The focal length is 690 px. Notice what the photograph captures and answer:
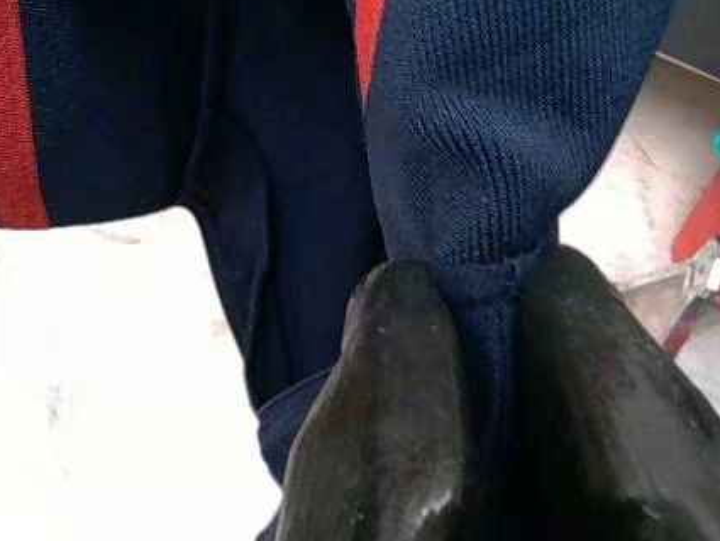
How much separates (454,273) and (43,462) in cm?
78.3

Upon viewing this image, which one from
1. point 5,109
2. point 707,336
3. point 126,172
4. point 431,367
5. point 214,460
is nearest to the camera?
point 431,367

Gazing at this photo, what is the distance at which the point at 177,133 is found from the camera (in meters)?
0.19

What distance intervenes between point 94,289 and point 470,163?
866 millimetres

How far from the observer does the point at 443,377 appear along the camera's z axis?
0.06 m

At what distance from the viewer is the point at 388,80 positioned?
0.264 feet

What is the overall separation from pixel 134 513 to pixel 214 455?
10.0cm

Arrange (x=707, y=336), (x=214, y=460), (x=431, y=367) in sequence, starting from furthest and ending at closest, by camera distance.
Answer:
(x=707, y=336) → (x=214, y=460) → (x=431, y=367)

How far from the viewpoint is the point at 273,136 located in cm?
19.7

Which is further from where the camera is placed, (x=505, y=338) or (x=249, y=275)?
(x=249, y=275)

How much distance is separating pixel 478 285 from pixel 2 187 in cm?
13.5

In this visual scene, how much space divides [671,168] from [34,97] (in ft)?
3.76

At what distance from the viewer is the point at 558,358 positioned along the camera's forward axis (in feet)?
0.22

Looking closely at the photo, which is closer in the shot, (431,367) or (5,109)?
(431,367)

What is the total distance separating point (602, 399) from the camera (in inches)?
2.36

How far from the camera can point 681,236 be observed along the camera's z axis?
3.227 ft

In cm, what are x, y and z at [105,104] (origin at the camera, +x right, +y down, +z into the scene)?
(-6.2, -4.1, 16.6)

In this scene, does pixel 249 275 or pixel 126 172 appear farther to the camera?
pixel 249 275

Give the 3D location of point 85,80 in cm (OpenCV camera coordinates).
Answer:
(-6.4, -4.4, 15.8)

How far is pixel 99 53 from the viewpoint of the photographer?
15.7 cm

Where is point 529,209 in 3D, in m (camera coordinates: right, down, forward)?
(0.019, -0.007, 0.075)

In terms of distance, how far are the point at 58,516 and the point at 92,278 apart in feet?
0.97

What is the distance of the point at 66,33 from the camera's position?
0.15m
